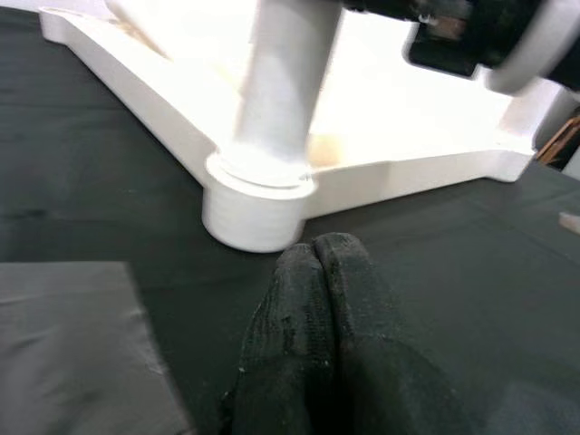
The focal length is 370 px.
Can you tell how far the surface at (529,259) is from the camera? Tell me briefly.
0.267 m, roughly.

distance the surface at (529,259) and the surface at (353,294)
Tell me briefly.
Approximately 0.257 m.

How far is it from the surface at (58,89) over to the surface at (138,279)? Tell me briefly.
Somewhere around 0.233 m.

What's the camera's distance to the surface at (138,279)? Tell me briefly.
It's roughly 0.157 m from the lens.

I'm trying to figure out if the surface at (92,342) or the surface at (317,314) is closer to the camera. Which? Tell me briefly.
It's the surface at (317,314).

